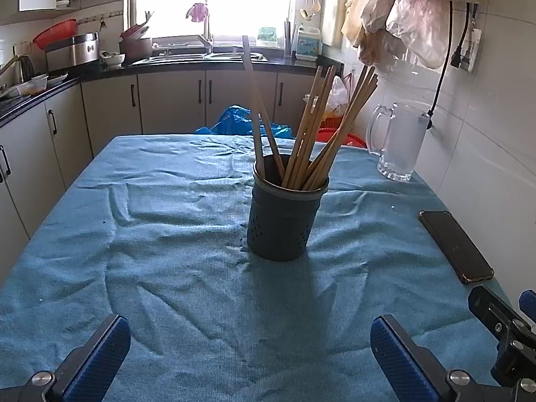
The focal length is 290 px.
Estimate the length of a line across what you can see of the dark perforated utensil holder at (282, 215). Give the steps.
True size ~ 7.0 cm
Opposite edges: (250, 211), (312, 223)
Size in the image = sqrt((312 - 250)**2 + (223 - 211)**2) = 63 px
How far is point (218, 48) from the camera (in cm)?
157.7
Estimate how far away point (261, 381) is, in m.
0.22
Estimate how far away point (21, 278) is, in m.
0.27
